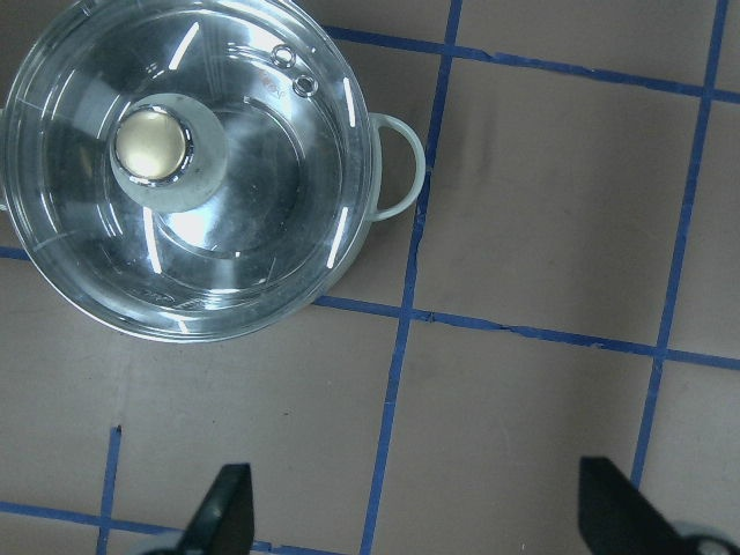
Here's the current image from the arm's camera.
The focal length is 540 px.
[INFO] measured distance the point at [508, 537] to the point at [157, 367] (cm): 36.0
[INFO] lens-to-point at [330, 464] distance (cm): 49.6
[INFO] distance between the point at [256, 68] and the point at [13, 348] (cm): 33.9
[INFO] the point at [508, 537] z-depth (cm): 50.1
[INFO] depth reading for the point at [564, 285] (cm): 48.5
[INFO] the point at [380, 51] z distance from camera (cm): 47.3
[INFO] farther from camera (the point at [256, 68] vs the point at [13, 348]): point at [13, 348]
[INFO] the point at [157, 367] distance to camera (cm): 49.1
